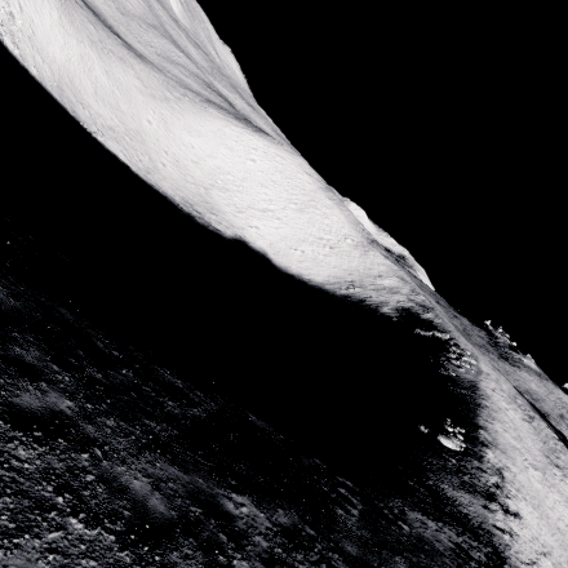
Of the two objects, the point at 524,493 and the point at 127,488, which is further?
the point at 524,493

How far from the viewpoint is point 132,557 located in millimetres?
4766

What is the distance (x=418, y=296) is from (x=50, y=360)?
75.0 metres

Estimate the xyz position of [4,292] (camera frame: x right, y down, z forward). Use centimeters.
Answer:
(-480, 16, 695)

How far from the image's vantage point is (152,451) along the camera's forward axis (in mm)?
6777

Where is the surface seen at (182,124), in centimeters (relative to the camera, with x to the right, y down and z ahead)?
(-1882, -2897, 7929)

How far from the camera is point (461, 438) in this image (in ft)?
114

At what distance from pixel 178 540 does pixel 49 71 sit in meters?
66.1

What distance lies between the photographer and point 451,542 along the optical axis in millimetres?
17339

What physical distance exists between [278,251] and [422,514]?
60.7 meters

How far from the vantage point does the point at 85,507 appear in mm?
4780

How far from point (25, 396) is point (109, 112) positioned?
2749 inches

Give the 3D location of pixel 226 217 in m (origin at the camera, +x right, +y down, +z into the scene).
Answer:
(-10.25, -11.40, 74.45)

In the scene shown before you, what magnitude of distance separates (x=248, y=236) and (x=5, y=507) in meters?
71.2

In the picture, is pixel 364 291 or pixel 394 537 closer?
pixel 394 537

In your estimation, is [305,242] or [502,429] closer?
[502,429]

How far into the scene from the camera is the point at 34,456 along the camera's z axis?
4.75m

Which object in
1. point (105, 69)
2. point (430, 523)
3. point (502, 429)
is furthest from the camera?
point (105, 69)

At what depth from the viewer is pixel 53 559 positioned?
156 inches

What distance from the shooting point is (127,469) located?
19.4 ft

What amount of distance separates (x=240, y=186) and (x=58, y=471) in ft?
259

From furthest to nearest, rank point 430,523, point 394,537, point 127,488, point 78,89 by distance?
point 78,89 → point 430,523 → point 394,537 → point 127,488

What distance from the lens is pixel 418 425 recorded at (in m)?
32.2
